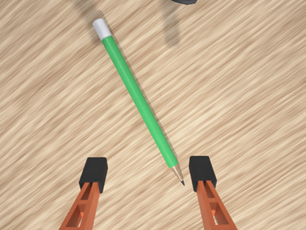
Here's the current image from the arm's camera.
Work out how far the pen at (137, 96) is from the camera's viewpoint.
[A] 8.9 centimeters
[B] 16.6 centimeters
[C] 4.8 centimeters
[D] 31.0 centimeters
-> B
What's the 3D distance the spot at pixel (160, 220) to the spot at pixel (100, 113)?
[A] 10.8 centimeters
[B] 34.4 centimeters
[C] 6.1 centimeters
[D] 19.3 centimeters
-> A
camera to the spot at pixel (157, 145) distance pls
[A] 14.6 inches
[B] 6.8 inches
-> B
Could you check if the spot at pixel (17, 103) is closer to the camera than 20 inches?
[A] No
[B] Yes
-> B
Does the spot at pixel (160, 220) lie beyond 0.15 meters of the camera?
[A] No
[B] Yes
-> B
